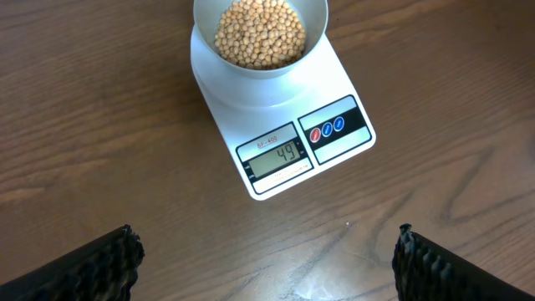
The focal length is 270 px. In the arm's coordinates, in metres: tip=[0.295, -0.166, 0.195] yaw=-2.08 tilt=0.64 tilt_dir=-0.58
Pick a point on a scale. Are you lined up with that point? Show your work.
Scale: at (292, 120)
Spot straight below the gripper: (258, 216)
Offset right in the picture ~ 0.034 m
Offset up in the picture ~ 0.101 m
Picture right, in the arm's axes = (cos(yaw), sin(yaw)) = (cos(-2.08), sin(-2.08)) = (-0.487, -0.873)
Picture up, in the arm's axes = (-sin(yaw), cos(yaw)) = (0.873, -0.487)
Move = offset right * picture right + offset up * picture up = 0.034 * (-0.487, -0.873) + 0.101 * (0.873, -0.487) = (0.072, -0.079) m
New position = tip + move = (0.295, -0.166) + (0.072, -0.079) = (0.367, -0.245) m
Length of the move = sqrt(0.072**2 + (-0.079)**2) = 0.107 m
Lined up (within 0.02 m)? 0.107 >= 0.02, so no
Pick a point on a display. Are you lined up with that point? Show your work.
Display: at (282, 155)
Spot straight below the gripper: (258, 216)
Offset right in the picture ~ 0.025 m
Offset up in the picture ~ 0.064 m
Picture right, in the arm's axes = (cos(yaw), sin(yaw)) = (cos(-2.08), sin(-2.08)) = (-0.487, -0.873)
Picture up, in the arm's axes = (-sin(yaw), cos(yaw)) = (0.873, -0.487)
Move = offset right * picture right + offset up * picture up = 0.025 * (-0.487, -0.873) + 0.064 * (0.873, -0.487) = (0.044, -0.053) m
New position = tip + move = (0.295, -0.166) + (0.044, -0.053) = (0.339, -0.219) m
Length of the move = sqrt(0.044**2 + (-0.053)**2) = 0.069 m
Lined up (within 0.02 m)? 0.069 >= 0.02, so no
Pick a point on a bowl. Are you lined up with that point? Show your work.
Bowl: at (316, 22)
Spot straight below the gripper: (258, 216)
Offset right in the picture ~ 0.051 m
Offset up in the picture ~ 0.185 m
Picture right, in the arm's axes = (cos(yaw), sin(yaw)) = (cos(-2.08), sin(-2.08)) = (-0.487, -0.873)
Picture up, in the arm's axes = (-sin(yaw), cos(yaw)) = (0.873, -0.487)
Move = offset right * picture right + offset up * picture up = 0.051 * (-0.487, -0.873) + 0.185 * (0.873, -0.487) = (0.137, -0.135) m
New position = tip + move = (0.295, -0.166) + (0.137, -0.135) = (0.432, -0.301) m
Length of the move = sqrt(0.137**2 + (-0.135)**2) = 0.192 m
Lined up (within 0.02 m)? 0.192 >= 0.02, so no
